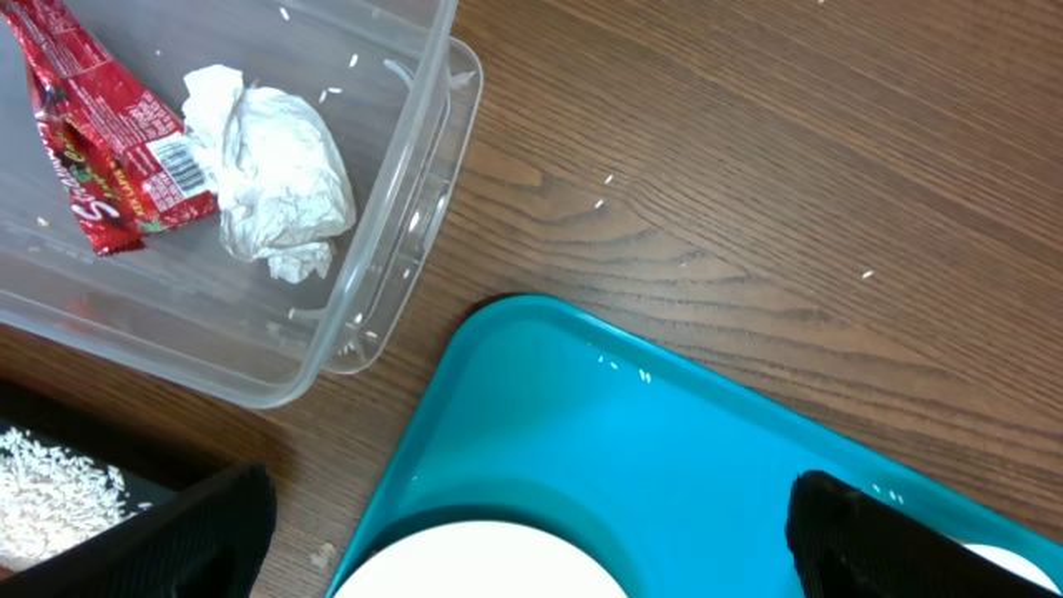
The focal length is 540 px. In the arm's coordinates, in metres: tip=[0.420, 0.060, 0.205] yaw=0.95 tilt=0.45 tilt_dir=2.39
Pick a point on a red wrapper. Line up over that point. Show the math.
Red wrapper: at (112, 133)
Where the gripper would land: (507, 356)
Offset right in the picture ≈ -0.180 m
Offset up in the picture ≈ 0.105 m
Picture right, in the arm's axes = (cos(yaw), sin(yaw)) = (cos(0.95), sin(0.95)) = (0.582, 0.813)
Picture up, in the arm's axes = (-sin(yaw), cos(yaw)) = (-0.813, 0.582)
Move = offset right * picture right + offset up * picture up = -0.180 * (0.582, 0.813) + 0.105 * (-0.813, 0.582) = (-0.190, -0.085) m
New position = tip + move = (0.420, 0.060) + (-0.190, -0.085) = (0.230, -0.025) m
Distance to move = sqrt((-0.190)^2 + (-0.085)^2) = 0.208 m
Already lined up (within 0.02 m)? 0.208 >= 0.02, so no
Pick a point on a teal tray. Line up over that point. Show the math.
Teal tray: at (582, 437)
Where the gripper would land: (507, 356)
Offset right in the picture ≈ 0.043 m
Offset up in the picture ≈ -0.046 m
Picture right, in the arm's axes = (cos(yaw), sin(yaw)) = (cos(0.95), sin(0.95)) = (0.582, 0.813)
Picture up, in the arm's axes = (-sin(yaw), cos(yaw)) = (-0.813, 0.582)
Move = offset right * picture right + offset up * picture up = 0.043 * (0.582, 0.813) + (-0.046) * (-0.813, 0.582) = (0.062, 0.008) m
New position = tip + move = (0.420, 0.060) + (0.062, 0.008) = (0.482, 0.068) m
Distance to move = sqrt(0.062^2 + 0.008^2) = 0.063 m
Already lined up (within 0.02 m)? 0.063 >= 0.02, so no
